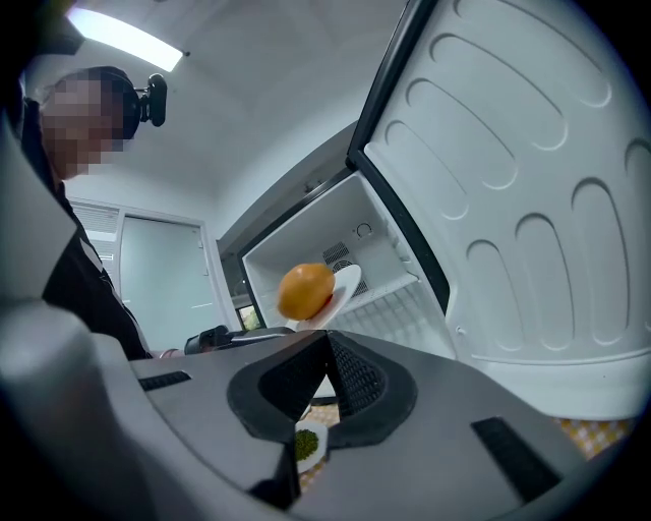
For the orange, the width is 64 mm.
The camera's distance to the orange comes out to 173 mm.
